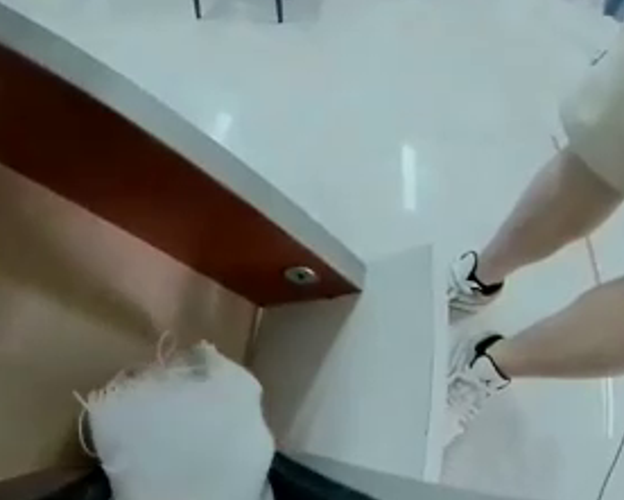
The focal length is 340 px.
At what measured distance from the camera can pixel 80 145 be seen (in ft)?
0.269

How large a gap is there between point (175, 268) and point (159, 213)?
3.2 cm

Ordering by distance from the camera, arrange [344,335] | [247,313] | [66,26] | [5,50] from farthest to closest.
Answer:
[66,26] → [247,313] → [344,335] → [5,50]

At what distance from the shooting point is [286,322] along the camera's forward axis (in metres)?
0.153

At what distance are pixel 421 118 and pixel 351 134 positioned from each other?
11.09 inches

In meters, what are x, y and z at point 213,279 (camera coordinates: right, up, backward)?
(-0.042, -0.013, -0.145)

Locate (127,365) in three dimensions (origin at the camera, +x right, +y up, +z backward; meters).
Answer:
(-0.064, -0.042, -0.106)

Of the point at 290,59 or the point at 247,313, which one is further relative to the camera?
the point at 290,59

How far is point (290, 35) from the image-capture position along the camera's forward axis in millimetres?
1315

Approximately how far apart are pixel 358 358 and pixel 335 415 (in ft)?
0.073

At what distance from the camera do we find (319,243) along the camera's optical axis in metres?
0.126

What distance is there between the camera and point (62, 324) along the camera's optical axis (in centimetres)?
9.0

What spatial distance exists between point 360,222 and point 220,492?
33.73 inches

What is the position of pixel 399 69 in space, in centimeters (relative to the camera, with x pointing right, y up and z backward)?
(35.5, 67.7, -129.7)

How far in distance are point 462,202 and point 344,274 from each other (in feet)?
3.252

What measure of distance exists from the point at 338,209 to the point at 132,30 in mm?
1216

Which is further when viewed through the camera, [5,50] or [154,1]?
[154,1]

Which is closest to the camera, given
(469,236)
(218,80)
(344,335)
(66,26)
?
(344,335)

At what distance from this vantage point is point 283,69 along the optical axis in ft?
3.875

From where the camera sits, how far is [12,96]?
65 mm

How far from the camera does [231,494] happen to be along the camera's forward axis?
0.076 m

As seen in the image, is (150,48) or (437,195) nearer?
(437,195)

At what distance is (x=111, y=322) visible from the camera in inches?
4.13
